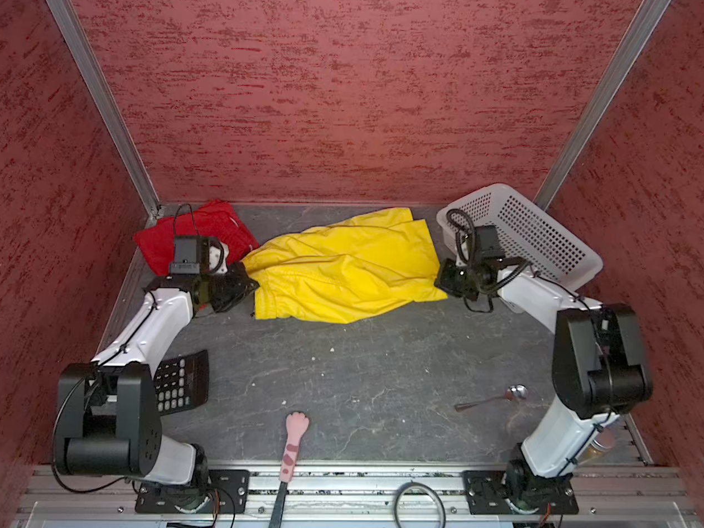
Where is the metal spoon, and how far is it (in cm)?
(515, 393), 85.4 cm
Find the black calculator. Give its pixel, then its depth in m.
(193, 382), 0.860 m
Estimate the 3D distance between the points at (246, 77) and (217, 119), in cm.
14.6
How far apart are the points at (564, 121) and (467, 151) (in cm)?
24.8
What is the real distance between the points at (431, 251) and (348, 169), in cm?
33.2
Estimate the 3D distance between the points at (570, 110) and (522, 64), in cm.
20.9
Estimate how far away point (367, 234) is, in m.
1.092
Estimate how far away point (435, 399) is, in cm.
87.2
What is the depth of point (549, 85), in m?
0.977
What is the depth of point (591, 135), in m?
1.055
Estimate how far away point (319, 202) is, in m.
1.271
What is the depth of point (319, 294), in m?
0.976
